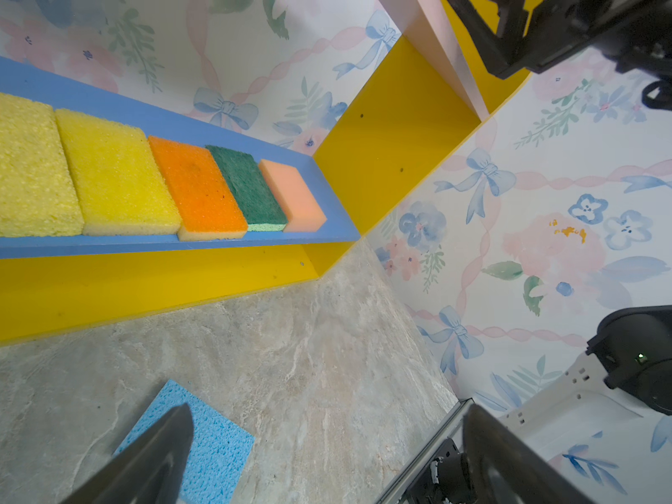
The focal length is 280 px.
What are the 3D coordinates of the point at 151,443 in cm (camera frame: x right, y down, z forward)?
(-4.8, 4.7, 7.1)

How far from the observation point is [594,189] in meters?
0.629

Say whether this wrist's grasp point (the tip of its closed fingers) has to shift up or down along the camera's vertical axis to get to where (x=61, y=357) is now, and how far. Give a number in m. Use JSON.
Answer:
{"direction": "down", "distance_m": 0.044}

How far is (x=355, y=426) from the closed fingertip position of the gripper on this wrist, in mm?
427

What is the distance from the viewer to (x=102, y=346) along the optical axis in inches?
11.61

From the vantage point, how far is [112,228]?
8.54 inches

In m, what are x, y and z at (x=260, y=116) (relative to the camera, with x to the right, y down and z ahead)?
(-0.186, -0.306, 0.684)

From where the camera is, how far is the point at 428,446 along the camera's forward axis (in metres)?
0.545

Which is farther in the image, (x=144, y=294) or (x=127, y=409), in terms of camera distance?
(x=144, y=294)

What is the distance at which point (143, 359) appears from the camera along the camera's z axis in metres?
0.313

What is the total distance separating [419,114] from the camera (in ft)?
1.529

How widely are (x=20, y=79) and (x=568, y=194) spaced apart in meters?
0.907

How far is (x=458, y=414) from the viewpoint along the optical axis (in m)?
0.678

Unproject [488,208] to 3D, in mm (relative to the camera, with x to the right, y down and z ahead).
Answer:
(403, -106, 766)

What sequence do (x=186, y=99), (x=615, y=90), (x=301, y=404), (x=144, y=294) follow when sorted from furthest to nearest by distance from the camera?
1. (x=615, y=90)
2. (x=186, y=99)
3. (x=301, y=404)
4. (x=144, y=294)

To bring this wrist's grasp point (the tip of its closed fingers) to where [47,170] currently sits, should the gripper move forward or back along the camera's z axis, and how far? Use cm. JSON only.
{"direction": "forward", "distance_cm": 11.1}

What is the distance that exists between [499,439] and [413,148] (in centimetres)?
45.7

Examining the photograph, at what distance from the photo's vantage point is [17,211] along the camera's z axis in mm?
176

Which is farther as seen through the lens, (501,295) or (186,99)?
(501,295)

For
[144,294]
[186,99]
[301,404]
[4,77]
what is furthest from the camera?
[186,99]

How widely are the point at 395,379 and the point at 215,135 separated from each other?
0.541m

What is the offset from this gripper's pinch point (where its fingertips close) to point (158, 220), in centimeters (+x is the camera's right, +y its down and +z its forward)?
(-15.0, -7.9, 14.7)

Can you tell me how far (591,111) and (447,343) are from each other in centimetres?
61.2

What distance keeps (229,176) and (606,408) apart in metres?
0.517

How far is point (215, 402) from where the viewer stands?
1.114ft

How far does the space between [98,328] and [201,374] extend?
0.404 ft
